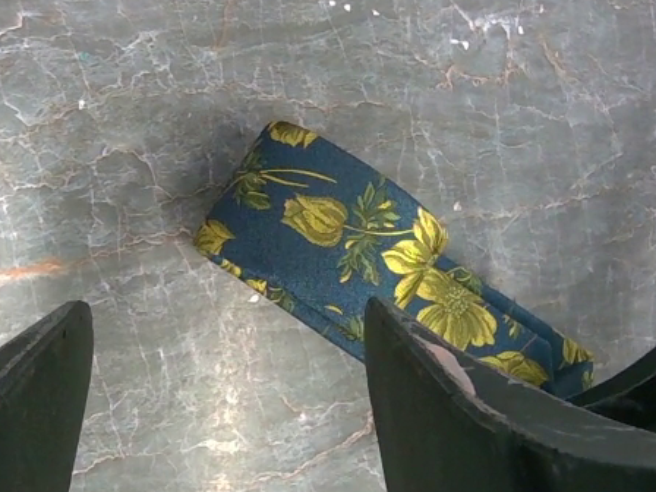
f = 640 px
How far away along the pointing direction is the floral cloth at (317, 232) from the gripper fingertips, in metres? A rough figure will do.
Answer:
0.06
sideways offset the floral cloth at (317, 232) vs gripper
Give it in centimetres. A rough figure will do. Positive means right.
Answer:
3
